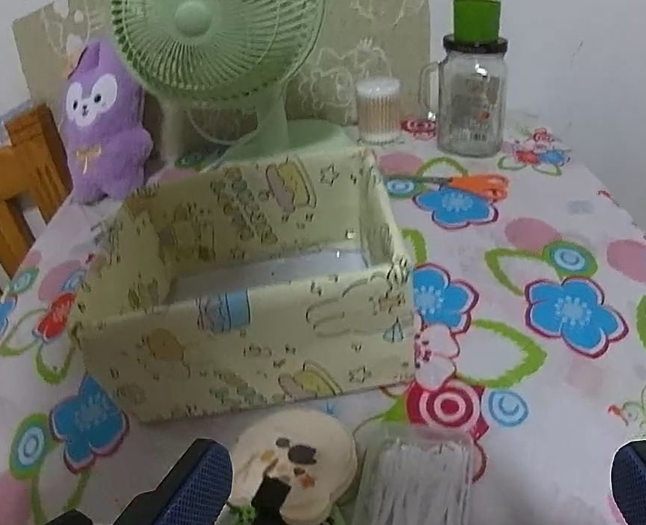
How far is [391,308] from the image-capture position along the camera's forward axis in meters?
0.24

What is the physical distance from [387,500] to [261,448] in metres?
0.08

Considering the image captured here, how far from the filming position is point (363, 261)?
0.37 metres

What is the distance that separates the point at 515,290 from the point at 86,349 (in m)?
0.30

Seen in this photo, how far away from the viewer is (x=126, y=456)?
0.890ft

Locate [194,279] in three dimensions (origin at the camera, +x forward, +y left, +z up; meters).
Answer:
(0.385, 0.111, -0.013)

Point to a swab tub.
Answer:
(380,109)

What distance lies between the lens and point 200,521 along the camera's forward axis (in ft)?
0.30

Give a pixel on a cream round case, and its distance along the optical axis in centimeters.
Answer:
(298, 459), 23.6 centimeters

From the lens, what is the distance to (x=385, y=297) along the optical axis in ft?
0.76

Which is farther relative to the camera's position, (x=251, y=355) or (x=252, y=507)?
(x=251, y=355)

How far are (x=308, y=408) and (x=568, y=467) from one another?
0.537 feet

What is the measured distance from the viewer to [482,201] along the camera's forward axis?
0.43 metres

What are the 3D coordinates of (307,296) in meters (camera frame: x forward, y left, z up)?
(0.225, 0.008, -0.016)

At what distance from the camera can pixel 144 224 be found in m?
0.35

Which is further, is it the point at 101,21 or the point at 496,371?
the point at 101,21

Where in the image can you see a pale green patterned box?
[246, 296]

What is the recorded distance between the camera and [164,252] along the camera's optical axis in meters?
0.37

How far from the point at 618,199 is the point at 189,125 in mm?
735

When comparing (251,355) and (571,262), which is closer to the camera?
(251,355)
